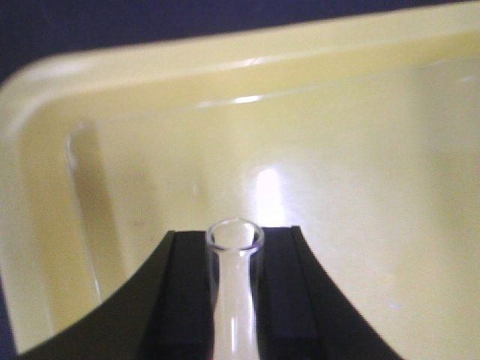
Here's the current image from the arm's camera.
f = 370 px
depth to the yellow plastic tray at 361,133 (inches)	7.8
